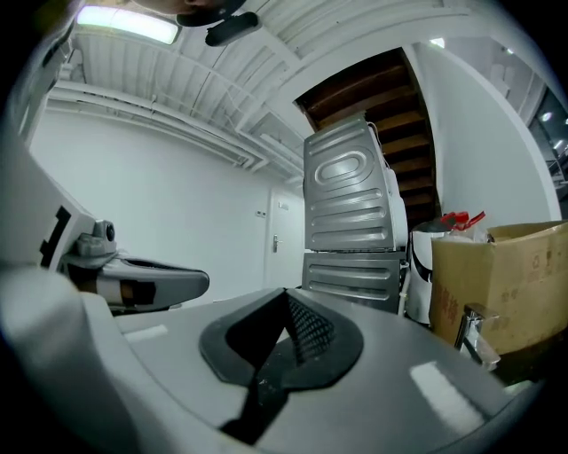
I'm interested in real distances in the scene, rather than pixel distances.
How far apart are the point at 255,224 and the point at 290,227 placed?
855mm

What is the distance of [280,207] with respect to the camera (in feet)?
8.618

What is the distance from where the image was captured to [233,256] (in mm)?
1860

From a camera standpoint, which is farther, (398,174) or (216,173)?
(216,173)

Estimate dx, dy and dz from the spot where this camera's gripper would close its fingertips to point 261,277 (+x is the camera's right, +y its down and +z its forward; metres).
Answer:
(-0.420, 0.844, 2.040)

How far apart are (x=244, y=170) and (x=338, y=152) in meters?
1.812

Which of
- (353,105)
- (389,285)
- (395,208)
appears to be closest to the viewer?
(389,285)

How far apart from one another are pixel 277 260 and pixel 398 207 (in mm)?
2179

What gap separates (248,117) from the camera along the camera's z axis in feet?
3.931

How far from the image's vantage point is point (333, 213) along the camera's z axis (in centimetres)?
67.8

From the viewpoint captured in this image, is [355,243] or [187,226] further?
[187,226]

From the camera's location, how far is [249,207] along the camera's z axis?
2135 millimetres

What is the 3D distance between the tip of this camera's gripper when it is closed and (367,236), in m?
0.571

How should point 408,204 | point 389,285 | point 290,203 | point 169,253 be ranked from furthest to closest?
point 290,203 > point 408,204 > point 169,253 > point 389,285

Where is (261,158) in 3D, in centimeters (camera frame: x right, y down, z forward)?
(-37.7, -97.7, 185.7)

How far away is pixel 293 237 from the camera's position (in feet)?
9.220

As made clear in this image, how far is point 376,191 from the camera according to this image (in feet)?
1.771

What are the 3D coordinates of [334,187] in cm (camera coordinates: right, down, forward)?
(25.7, -19.8, 69.2)

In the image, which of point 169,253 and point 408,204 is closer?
point 169,253

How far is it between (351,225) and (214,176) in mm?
1898

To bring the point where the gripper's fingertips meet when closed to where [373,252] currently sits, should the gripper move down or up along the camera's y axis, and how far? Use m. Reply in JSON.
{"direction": "down", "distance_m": 0.071}

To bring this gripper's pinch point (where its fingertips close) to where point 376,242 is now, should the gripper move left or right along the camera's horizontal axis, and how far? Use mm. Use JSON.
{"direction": "right", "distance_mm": 395}

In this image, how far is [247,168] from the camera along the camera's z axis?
215.6cm

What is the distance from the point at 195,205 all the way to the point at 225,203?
1.406 ft

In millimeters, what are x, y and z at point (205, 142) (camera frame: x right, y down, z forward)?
(-1108, -1115, 1499)

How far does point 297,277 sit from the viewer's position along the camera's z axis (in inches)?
108.89

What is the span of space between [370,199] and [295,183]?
2405mm
